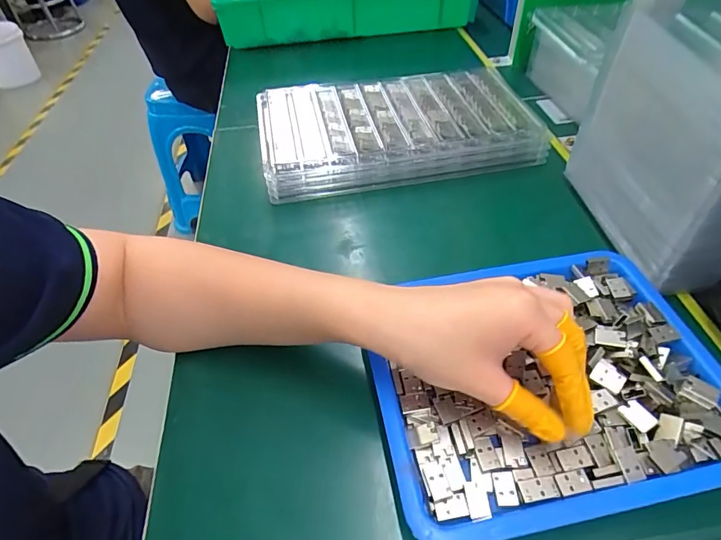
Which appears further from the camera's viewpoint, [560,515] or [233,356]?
[233,356]

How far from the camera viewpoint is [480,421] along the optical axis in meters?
0.270

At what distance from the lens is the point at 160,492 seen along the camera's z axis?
259mm

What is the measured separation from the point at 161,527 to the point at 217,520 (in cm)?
3.0

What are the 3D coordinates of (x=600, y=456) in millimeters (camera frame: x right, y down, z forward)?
(140, 109, 251)

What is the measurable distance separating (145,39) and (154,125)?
10.88 inches

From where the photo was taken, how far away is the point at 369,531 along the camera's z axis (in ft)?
0.806

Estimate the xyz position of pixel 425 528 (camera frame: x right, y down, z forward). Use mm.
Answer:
(33, 131, 221)

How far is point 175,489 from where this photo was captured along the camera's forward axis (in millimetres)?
261

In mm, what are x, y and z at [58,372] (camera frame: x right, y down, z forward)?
(-763, 260, 1121)

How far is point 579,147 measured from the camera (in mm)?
425

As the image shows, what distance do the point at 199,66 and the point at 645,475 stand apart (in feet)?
4.034

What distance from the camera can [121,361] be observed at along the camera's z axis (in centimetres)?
118.3

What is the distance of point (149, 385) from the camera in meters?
1.177

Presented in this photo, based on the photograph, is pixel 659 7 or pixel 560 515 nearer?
pixel 560 515

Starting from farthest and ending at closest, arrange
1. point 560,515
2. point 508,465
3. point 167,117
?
point 167,117
point 508,465
point 560,515

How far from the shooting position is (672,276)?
12.57 inches

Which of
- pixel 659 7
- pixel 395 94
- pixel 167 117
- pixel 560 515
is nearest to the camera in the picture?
pixel 560 515

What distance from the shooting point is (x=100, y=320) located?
1.009 ft

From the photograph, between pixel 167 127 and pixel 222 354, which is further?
pixel 167 127

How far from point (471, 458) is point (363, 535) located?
7.5 cm

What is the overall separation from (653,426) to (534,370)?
0.070 m

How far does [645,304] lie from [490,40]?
600 millimetres
